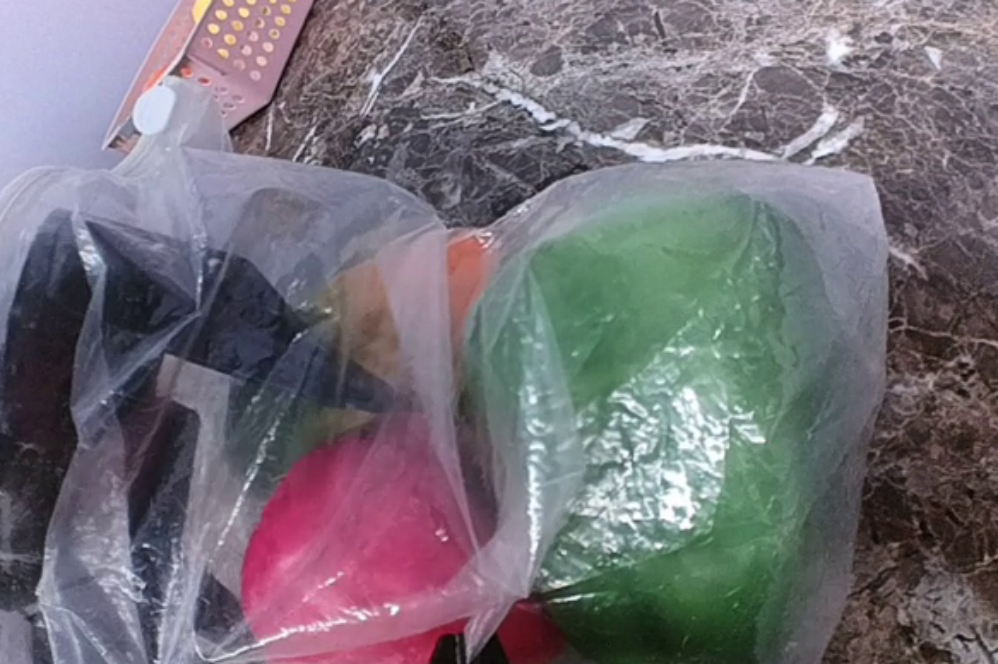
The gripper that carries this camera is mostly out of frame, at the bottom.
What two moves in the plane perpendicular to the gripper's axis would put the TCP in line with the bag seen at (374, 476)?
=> 1.8cm to the left / 2.1cm up
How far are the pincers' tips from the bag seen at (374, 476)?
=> 3.8cm
